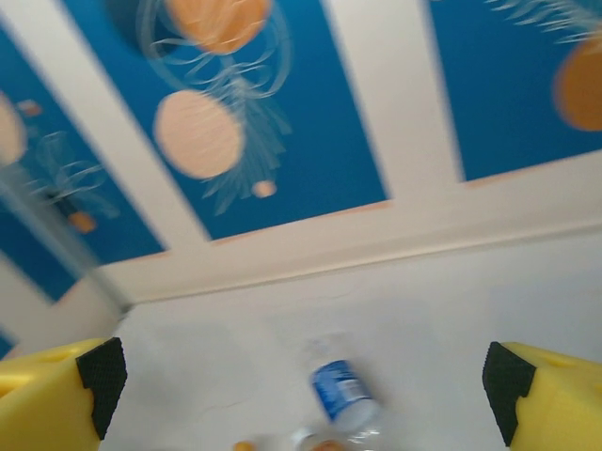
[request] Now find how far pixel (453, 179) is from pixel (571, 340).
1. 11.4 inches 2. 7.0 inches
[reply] 1.
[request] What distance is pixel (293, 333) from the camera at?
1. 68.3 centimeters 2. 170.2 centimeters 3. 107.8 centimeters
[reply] 1.
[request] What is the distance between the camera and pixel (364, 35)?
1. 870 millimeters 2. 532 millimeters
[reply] 2.
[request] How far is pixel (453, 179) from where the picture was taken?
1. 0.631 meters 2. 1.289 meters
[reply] 1.
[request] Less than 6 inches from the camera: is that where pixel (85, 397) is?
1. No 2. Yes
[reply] 2.
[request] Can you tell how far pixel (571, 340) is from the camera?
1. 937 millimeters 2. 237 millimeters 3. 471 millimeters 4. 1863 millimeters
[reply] 3.
